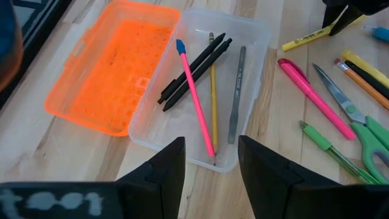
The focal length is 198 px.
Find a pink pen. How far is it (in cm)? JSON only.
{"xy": [194, 97], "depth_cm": 26.0}
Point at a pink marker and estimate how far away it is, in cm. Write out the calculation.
Position in the image: (316, 97)
Endpoints: (281, 58), (353, 139)
Span in the image = √((353 - 281)² + (139 - 58)²) = 108 px
Real span ≈ 13.9 cm
Distance from the camera = focal length × real span / span in the image = 198 × 13.9 / 108 = 25.5 cm
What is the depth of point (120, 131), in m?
0.27
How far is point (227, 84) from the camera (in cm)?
28.3
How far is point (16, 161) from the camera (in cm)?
27.2
